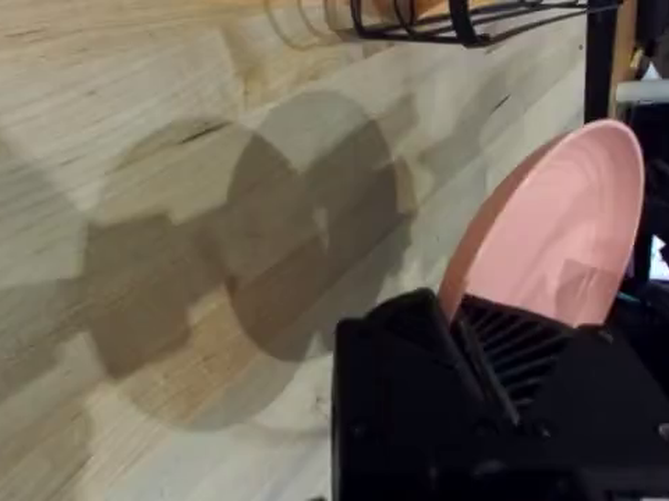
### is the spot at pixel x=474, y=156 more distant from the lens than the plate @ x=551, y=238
yes

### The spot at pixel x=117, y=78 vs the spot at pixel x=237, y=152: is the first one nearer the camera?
yes

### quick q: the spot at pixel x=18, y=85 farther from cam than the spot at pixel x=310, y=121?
no

